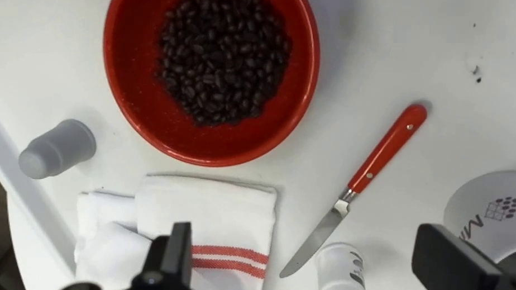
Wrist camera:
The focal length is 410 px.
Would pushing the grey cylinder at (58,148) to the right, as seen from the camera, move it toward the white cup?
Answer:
yes
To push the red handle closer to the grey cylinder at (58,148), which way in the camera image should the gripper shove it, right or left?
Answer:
left
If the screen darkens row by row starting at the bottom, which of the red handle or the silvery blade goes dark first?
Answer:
the silvery blade
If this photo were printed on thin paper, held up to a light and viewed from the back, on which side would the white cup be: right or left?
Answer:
left
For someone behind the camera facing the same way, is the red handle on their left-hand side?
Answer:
no
